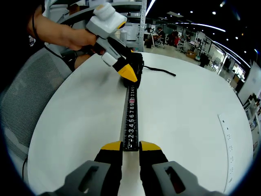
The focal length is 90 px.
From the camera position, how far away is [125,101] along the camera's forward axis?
201mm

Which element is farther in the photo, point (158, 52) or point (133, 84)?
point (158, 52)

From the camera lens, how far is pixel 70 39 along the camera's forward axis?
0.12 meters

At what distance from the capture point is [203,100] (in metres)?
0.22

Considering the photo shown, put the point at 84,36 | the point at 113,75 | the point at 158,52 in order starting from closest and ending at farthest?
the point at 84,36 < the point at 113,75 < the point at 158,52

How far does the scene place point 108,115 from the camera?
0.17 metres

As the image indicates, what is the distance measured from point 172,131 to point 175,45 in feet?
17.74

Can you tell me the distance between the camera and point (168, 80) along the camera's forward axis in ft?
0.90

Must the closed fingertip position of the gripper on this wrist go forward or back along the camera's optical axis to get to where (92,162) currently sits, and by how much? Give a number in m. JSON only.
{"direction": "back", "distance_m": 0.071}

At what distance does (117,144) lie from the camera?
9.0 cm

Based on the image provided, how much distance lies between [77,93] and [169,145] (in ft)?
0.87

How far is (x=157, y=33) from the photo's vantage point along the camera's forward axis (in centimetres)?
299.6

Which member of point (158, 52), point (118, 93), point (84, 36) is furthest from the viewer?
point (158, 52)

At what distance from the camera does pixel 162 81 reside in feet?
0.87

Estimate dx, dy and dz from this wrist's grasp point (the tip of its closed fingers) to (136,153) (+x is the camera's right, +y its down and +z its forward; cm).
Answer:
(0.3, 2.6, 0.0)

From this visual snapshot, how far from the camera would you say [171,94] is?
0.23 metres

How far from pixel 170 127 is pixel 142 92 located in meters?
0.11

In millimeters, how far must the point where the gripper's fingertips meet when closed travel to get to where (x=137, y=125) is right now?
25

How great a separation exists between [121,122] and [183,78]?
0.29 metres

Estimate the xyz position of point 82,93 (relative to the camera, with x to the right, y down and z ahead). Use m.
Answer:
(-0.140, -0.022, 0.215)

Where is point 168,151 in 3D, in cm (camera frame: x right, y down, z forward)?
(6.6, 9.1, 12.7)

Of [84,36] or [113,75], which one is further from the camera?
[113,75]

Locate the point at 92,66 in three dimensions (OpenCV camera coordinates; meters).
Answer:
(-0.173, -0.155, 0.332)

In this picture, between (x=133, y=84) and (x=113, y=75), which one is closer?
(x=133, y=84)

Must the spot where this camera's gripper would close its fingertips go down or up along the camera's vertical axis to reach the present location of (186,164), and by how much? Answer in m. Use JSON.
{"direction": "down", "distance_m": 0.057}

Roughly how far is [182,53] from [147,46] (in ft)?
6.95

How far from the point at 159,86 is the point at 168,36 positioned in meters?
5.15
